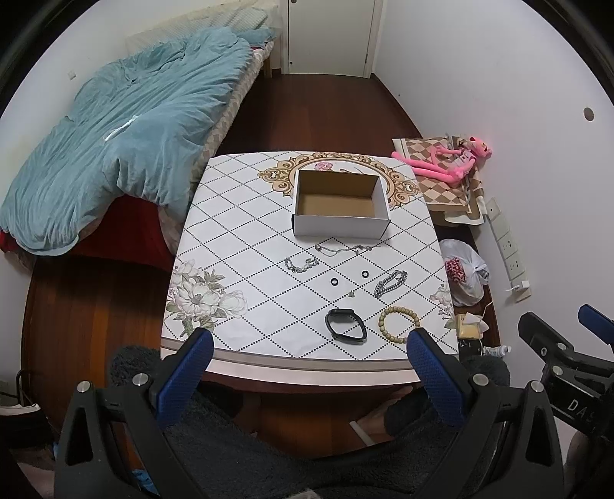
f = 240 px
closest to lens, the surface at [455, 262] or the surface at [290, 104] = The surface at [455, 262].
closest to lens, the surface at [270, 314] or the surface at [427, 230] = The surface at [270, 314].
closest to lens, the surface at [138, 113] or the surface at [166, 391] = The surface at [166, 391].
